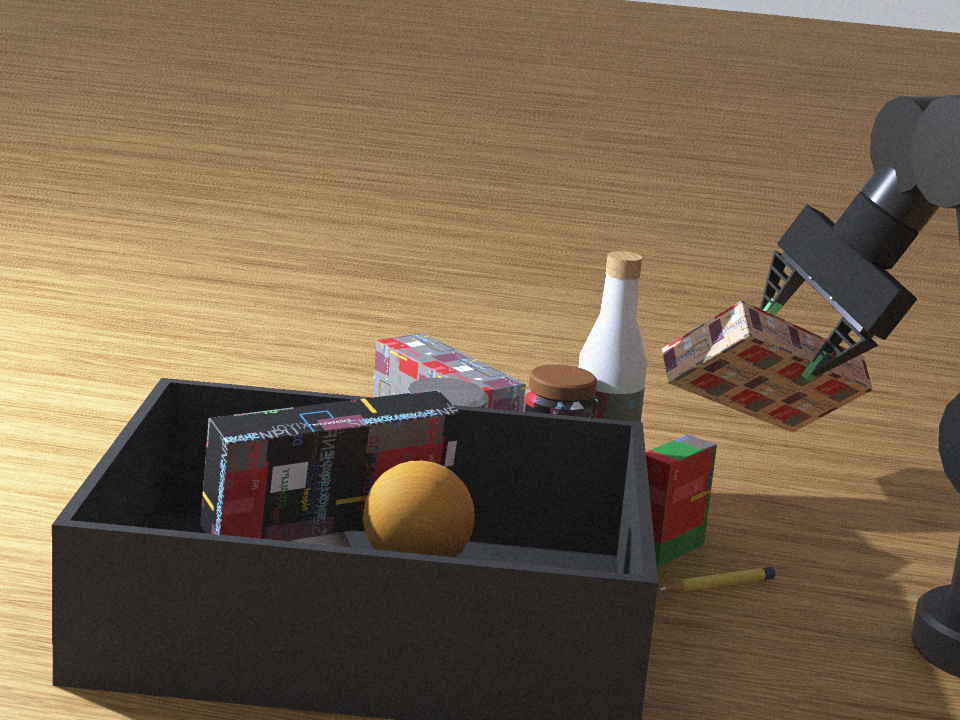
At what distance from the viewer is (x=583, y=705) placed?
43.84 inches

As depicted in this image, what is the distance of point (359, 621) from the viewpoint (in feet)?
3.621

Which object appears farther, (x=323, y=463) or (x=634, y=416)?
(x=634, y=416)

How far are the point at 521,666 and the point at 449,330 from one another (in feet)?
2.919

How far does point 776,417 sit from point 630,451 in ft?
0.874

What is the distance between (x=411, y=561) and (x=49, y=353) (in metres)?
0.815

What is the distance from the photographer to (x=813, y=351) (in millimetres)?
1487

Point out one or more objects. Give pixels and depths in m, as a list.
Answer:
- pen [722,580]: 1.355 m

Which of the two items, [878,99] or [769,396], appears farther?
[878,99]

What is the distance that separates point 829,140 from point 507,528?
2.170 metres

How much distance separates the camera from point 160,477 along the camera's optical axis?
136.8 cm

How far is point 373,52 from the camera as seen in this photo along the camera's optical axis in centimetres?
402.9

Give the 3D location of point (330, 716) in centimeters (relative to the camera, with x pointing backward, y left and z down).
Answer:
(-112.3, 10.1, 24.1)

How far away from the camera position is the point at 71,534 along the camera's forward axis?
1096 millimetres

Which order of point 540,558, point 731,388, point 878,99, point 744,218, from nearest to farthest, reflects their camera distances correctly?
point 540,558 → point 731,388 → point 744,218 → point 878,99

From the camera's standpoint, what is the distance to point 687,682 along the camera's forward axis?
3.954 ft

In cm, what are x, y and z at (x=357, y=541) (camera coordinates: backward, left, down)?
(-138.2, 10.2, 15.1)

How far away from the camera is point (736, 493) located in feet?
5.095
